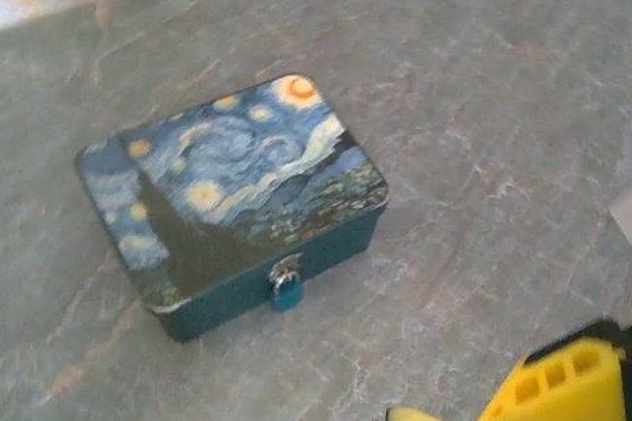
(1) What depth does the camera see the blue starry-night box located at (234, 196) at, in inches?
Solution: 13.6
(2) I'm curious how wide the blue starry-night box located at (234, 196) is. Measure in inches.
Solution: 6.8
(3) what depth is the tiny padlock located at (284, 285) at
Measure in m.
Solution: 0.374
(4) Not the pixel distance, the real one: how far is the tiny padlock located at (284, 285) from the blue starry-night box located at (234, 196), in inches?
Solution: 2.8
